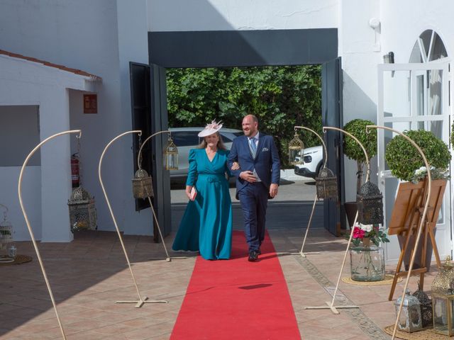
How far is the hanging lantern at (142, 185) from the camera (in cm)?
993.8
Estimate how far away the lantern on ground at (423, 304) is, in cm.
633.2
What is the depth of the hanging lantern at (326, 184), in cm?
981.2
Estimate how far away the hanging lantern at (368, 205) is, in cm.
718.0
